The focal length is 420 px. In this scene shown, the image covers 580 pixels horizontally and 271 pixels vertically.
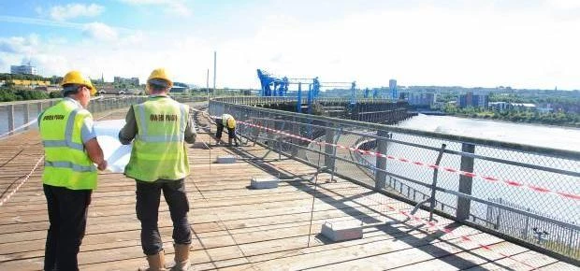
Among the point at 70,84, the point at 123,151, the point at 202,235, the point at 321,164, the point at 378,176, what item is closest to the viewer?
the point at 70,84

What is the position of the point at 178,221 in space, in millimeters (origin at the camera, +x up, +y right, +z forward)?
(-778, -1017, 3865)

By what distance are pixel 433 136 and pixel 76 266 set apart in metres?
4.94

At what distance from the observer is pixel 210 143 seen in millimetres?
15078

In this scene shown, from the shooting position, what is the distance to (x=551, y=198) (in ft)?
21.8

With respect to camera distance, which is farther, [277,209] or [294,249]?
[277,209]

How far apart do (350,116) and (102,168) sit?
2980 inches

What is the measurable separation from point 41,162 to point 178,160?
8182mm

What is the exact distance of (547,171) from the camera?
4.88m

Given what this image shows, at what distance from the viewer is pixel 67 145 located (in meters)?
3.35

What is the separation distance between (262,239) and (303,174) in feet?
14.0

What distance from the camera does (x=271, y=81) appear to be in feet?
217

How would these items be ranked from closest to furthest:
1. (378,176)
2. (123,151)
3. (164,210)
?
(123,151) < (164,210) < (378,176)

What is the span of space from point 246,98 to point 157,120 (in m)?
39.3

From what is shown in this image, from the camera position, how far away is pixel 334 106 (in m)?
71.6

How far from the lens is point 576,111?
222 ft

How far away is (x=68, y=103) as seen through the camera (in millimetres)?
3395

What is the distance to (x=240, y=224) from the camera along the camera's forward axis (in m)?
5.72

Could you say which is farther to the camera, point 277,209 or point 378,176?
point 378,176

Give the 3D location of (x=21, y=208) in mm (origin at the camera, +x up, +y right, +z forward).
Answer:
(-1075, -3935, 6219)

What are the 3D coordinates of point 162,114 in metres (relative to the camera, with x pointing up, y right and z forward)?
(0.18, -1.09, 3.64)

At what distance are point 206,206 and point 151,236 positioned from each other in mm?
2949

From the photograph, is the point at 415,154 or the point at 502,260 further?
the point at 415,154
